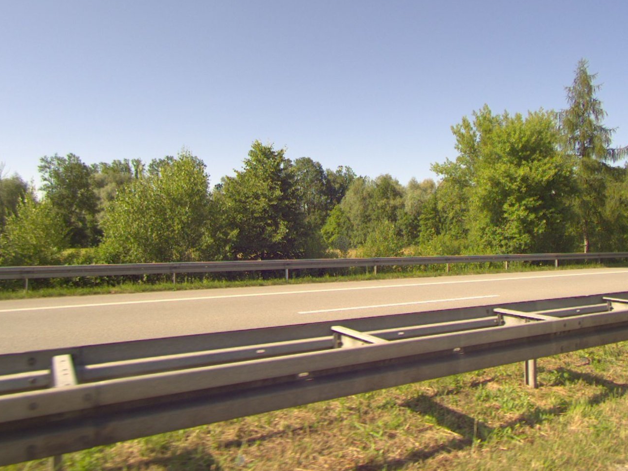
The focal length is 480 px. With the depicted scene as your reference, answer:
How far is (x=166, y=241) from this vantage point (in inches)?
674

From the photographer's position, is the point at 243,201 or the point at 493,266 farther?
the point at 493,266

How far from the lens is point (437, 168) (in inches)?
2409

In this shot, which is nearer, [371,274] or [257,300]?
[257,300]

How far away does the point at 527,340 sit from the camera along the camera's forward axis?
405cm

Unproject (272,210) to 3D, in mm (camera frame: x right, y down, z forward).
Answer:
(-1611, -925, 18593)

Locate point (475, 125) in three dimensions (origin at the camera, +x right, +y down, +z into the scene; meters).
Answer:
(20.25, -13.29, 60.88)

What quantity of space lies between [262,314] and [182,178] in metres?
9.60

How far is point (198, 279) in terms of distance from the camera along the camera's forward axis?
591 inches

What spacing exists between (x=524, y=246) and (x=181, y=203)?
20.1m

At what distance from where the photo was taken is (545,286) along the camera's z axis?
13.8m

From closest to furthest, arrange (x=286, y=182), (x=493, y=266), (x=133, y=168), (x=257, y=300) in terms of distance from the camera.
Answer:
1. (x=257, y=300)
2. (x=133, y=168)
3. (x=286, y=182)
4. (x=493, y=266)

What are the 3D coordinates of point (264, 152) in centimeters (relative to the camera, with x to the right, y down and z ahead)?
(-207, -333, 1998)

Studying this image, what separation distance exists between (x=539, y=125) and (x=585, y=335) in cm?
2564

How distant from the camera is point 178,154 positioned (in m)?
17.7

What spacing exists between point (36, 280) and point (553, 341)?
1525 cm

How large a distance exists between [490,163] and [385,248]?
10.7 m

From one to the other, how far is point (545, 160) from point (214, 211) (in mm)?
17566

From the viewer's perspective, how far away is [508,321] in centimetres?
468

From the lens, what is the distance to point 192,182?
17.3m

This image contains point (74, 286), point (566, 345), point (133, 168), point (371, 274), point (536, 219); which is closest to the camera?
point (566, 345)

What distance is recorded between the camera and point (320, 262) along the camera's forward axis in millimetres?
17754

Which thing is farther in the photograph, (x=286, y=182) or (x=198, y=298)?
(x=286, y=182)
